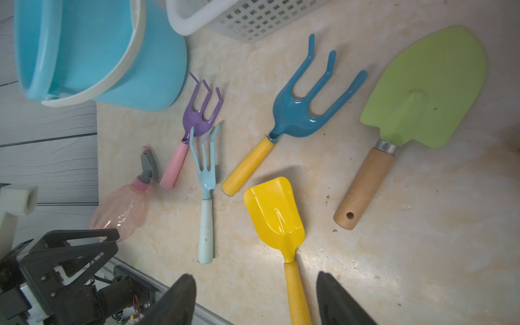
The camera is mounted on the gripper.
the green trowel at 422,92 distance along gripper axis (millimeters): 111
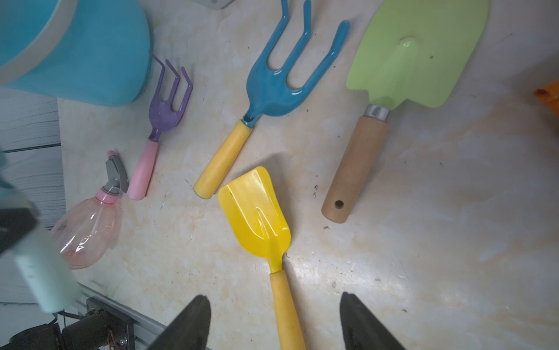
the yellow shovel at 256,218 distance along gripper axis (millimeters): 108
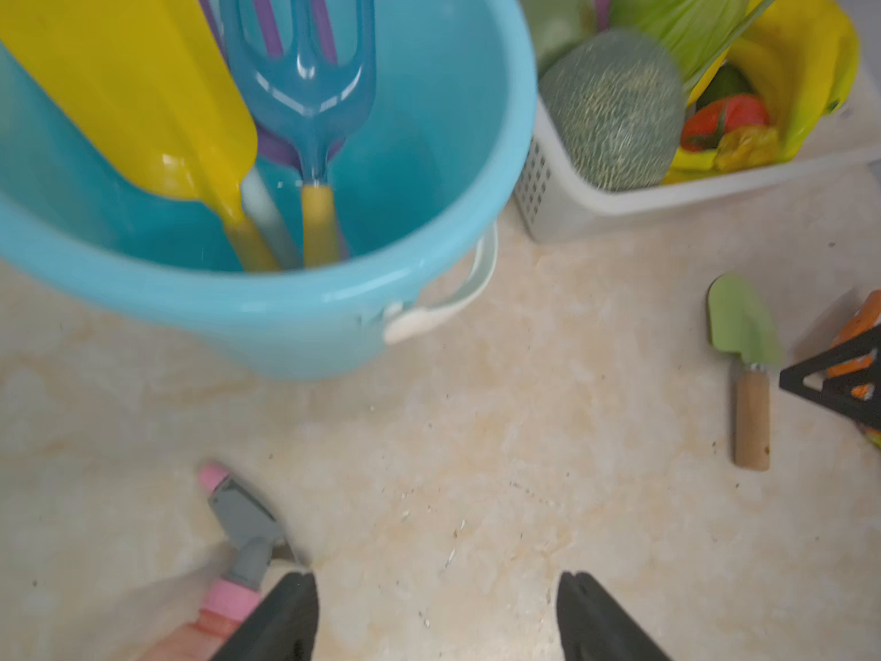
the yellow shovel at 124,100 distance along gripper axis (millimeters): 124
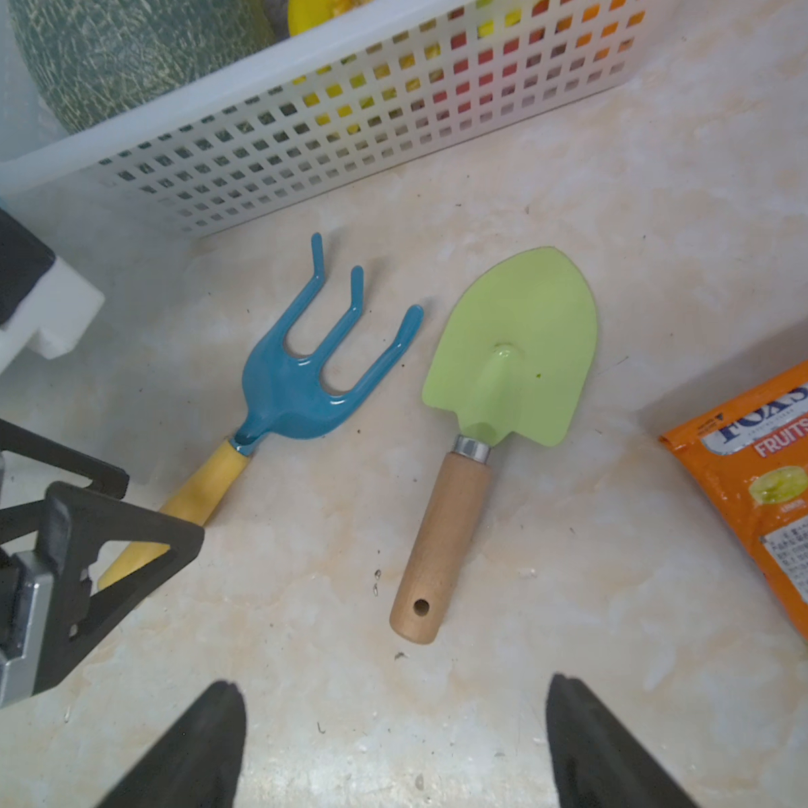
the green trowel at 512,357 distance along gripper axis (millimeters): 140
